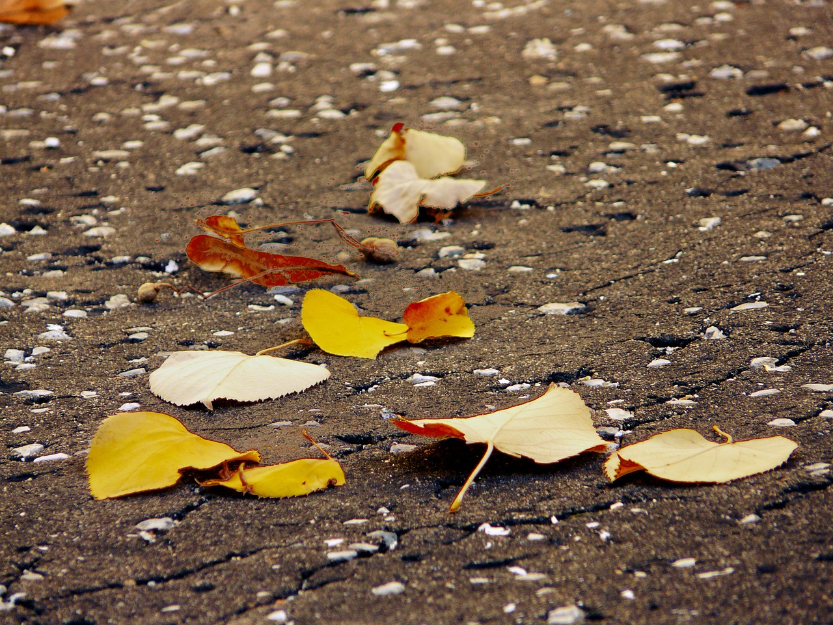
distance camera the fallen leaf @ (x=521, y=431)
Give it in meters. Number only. 0.251
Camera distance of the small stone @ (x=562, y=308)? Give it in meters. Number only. 0.320
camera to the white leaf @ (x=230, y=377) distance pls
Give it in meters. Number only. 0.281
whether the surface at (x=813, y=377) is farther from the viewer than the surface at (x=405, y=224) no
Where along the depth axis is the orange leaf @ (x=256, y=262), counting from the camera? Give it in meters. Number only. 0.339
